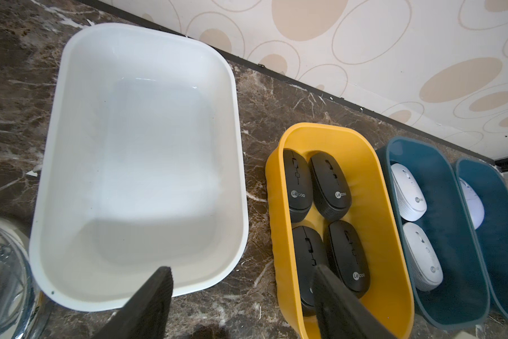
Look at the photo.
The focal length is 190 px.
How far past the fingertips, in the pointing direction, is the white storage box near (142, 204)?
about 0.116 metres
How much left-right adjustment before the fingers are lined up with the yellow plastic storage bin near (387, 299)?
right by 0.178 metres
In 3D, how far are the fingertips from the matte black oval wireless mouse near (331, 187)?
about 0.222 metres
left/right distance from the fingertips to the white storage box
left by 0.113 metres
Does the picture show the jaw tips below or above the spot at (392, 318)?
above
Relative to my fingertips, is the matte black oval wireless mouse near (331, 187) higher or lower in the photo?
higher
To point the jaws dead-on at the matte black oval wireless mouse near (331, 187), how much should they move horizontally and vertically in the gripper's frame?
right by 0.130 metres / down by 0.057 metres
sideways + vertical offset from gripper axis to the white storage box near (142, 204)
left by 0.113 metres / down by 0.044 metres
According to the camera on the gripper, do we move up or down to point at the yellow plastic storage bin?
down
